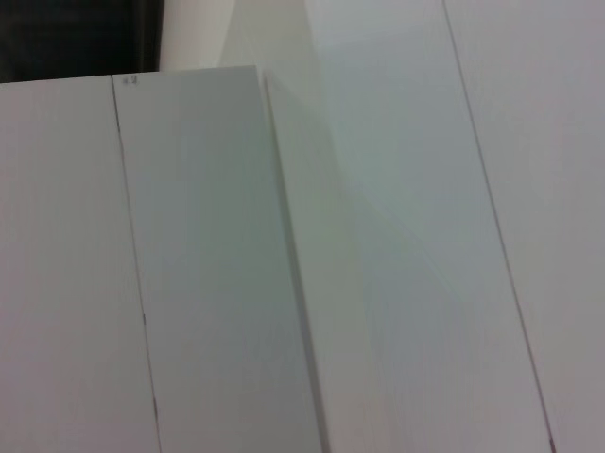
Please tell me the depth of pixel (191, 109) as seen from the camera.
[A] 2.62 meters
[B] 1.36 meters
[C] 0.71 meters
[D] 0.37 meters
[B] 1.36 meters
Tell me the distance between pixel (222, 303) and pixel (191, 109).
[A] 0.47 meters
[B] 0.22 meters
[A] 0.47 meters
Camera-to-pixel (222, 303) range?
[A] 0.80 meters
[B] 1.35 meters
[B] 1.35 meters
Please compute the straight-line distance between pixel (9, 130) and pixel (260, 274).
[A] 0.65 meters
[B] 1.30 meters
[A] 0.65 meters
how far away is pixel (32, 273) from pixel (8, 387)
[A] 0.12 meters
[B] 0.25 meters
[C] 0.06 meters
[B] 0.25 meters
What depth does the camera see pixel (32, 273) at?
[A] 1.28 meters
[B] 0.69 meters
[A] 1.28 meters
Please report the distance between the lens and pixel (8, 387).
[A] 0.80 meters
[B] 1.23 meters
[B] 1.23 meters
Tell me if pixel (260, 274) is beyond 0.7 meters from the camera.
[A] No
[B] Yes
[B] Yes
